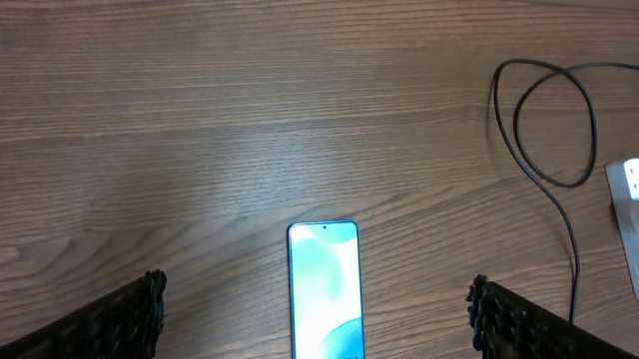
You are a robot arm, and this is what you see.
TCP lateral offset to the phone seen at [326, 319] - Right by 0.3 in.
the phone seen at [326, 319] approach depth from the fingertips - 6.4 in.
gripper line to the phone seen at [326, 319], vertical (wrist cam) - Down by 7.8 in.
